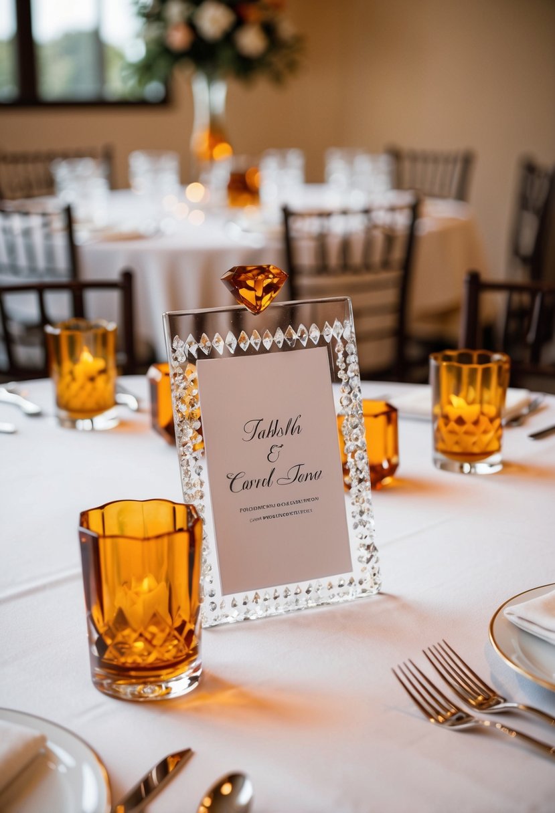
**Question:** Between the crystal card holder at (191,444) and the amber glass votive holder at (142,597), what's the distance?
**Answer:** About 0.103 m

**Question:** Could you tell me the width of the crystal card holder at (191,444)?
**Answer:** About 0.105 m

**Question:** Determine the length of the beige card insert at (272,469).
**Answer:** About 0.128 m

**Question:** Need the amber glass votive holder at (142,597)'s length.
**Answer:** About 0.099 m

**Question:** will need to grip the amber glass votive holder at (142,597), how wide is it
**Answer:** About 0.057 m

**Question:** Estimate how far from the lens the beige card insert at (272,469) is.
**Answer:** About 0.761 m

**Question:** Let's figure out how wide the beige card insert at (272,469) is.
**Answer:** About 0.072 m

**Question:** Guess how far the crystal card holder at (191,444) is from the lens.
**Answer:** About 0.747 m

